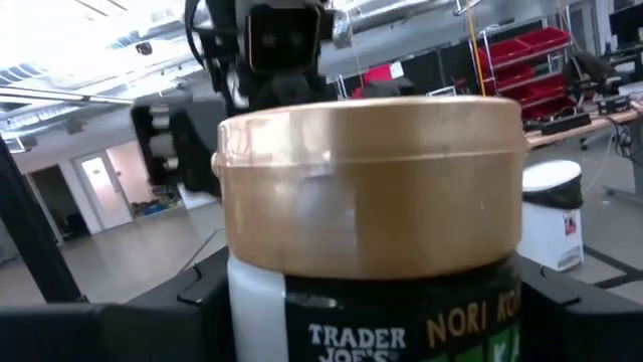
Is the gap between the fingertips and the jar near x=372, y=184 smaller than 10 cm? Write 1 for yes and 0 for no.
1

